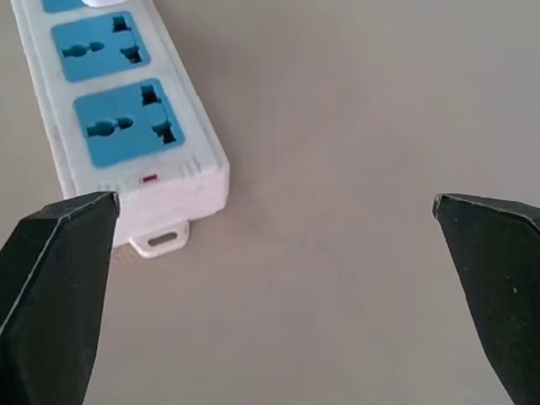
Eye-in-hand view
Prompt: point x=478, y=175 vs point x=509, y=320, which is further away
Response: Point x=478, y=175

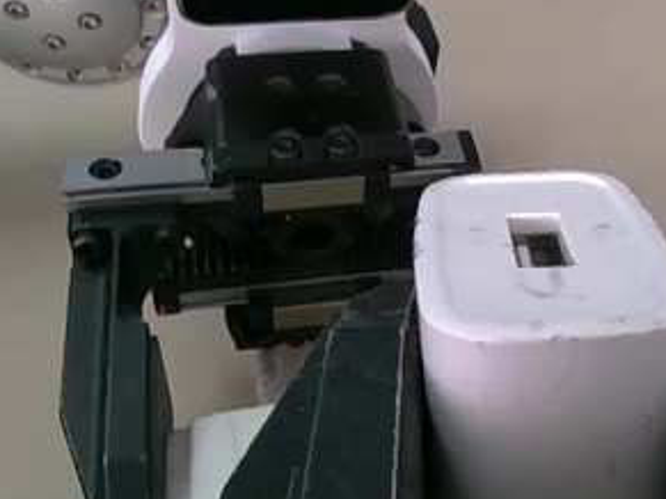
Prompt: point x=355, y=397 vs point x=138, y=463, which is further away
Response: Point x=138, y=463

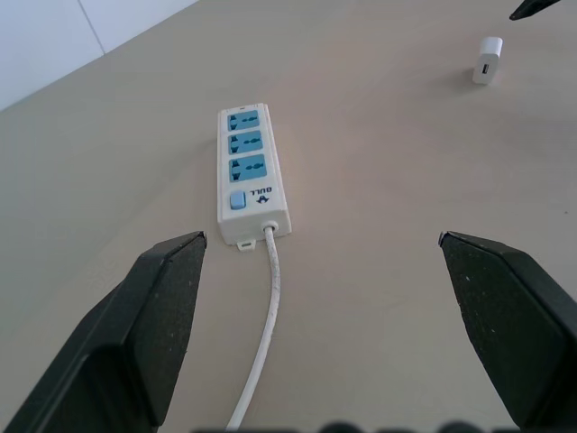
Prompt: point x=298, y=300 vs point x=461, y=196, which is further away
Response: Point x=461, y=196

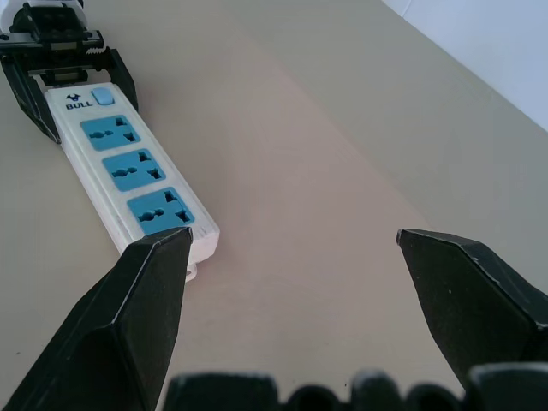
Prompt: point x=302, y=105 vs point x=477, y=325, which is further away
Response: Point x=302, y=105

